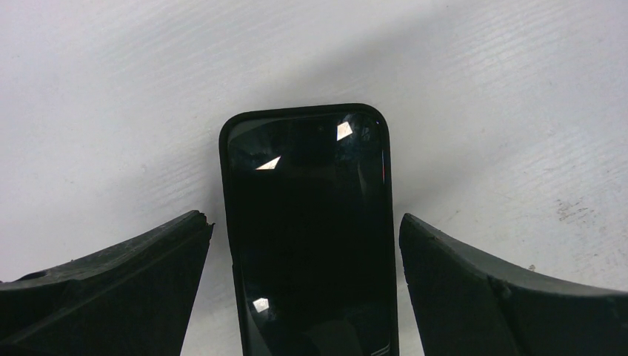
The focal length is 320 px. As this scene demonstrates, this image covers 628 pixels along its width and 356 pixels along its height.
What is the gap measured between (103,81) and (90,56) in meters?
0.012

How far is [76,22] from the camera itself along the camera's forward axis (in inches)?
5.57

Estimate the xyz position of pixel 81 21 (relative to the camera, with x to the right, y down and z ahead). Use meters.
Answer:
(-0.103, -0.071, 0.142)

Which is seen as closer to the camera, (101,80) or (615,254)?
(101,80)

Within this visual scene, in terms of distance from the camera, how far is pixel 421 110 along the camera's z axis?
152 millimetres

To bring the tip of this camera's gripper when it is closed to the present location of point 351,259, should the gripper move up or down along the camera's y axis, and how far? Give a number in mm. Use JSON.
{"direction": "down", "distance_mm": 20}

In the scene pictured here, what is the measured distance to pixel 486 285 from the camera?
0.072m

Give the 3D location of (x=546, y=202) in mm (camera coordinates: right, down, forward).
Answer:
(118, 11, 160)

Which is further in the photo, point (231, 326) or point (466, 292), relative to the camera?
point (231, 326)

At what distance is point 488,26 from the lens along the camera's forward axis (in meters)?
0.148

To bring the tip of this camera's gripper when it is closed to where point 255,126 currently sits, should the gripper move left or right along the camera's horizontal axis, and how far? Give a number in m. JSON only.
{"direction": "left", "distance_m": 0.019}

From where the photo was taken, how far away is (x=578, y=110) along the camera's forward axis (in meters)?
0.155

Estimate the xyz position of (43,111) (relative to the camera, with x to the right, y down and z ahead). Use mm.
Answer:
(-124, -32, 146)

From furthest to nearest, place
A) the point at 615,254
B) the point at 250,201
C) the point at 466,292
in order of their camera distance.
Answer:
the point at 615,254 → the point at 250,201 → the point at 466,292

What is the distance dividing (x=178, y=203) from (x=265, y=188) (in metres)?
0.045

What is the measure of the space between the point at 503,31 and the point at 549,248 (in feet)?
0.364

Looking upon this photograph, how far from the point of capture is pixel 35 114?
0.479 ft

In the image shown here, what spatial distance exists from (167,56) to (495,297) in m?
0.154

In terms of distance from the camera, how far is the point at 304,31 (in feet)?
0.477

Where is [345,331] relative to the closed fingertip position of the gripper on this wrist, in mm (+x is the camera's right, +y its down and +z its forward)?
(21, 55, 5)

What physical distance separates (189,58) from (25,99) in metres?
0.078

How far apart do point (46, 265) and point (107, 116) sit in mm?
80

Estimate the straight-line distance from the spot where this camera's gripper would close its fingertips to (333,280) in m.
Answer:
0.033

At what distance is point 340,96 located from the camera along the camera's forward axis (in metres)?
0.150

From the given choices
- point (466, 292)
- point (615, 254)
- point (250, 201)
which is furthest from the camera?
point (615, 254)

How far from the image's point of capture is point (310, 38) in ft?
0.479
